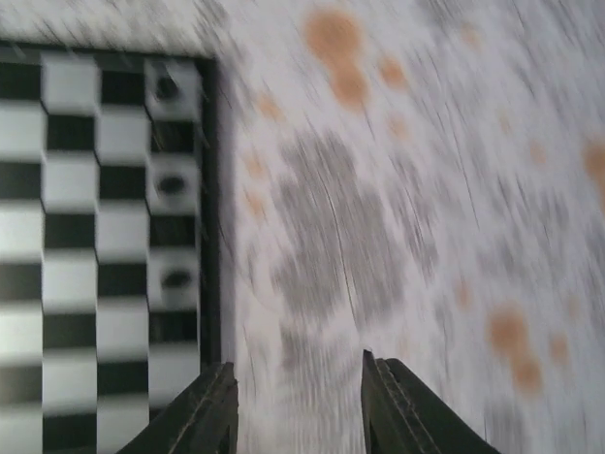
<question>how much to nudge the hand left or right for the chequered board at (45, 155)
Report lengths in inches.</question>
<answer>6.6 in to the left</answer>
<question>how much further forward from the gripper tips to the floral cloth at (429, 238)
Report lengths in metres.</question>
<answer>0.232 m</answer>
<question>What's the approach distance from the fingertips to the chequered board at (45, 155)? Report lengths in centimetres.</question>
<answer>18.2 cm</answer>
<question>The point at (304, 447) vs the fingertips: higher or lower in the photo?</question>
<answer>lower</answer>
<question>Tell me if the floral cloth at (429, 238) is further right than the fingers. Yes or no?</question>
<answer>yes</answer>
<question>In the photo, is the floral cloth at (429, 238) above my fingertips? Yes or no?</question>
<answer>yes</answer>
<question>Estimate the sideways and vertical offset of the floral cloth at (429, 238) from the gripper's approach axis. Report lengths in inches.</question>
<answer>3.8 in to the right, then 2.9 in down</answer>
